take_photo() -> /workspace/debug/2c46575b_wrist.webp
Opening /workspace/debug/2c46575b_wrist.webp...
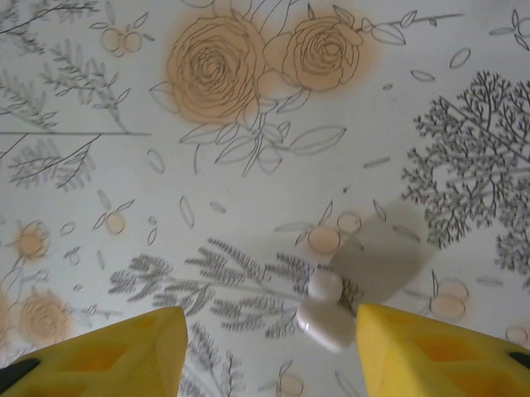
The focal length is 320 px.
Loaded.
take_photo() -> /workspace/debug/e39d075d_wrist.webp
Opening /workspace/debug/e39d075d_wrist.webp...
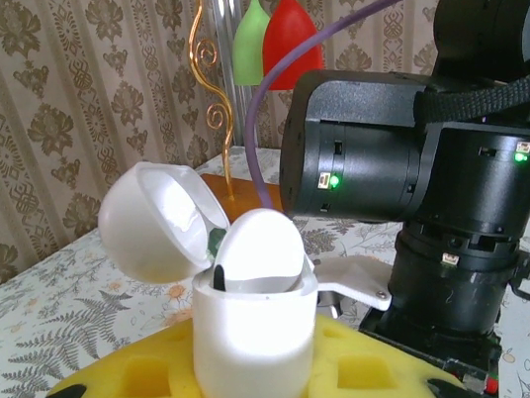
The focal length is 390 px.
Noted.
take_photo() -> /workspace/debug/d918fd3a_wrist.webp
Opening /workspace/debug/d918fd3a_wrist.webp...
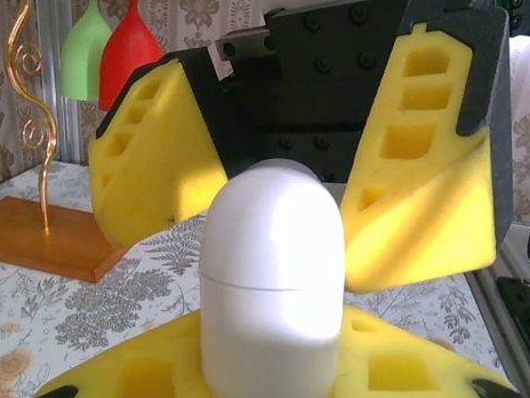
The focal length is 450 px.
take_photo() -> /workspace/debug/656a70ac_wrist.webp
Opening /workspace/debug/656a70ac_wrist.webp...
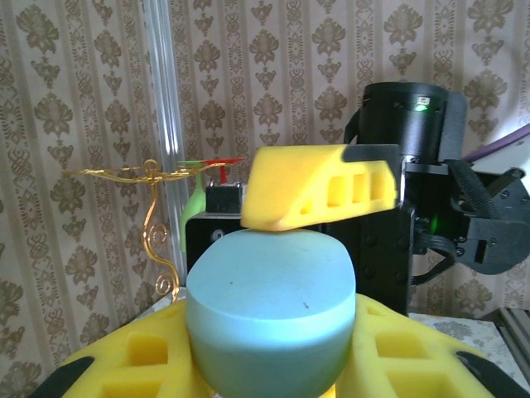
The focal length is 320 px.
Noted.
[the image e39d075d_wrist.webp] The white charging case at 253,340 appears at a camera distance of 5.7 cm.
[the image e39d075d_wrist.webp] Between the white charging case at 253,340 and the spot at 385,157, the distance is 12.9 cm.
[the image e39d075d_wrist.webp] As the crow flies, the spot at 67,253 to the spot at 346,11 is 60.8 cm.
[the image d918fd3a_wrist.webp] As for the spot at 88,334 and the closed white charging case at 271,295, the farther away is the spot at 88,334.
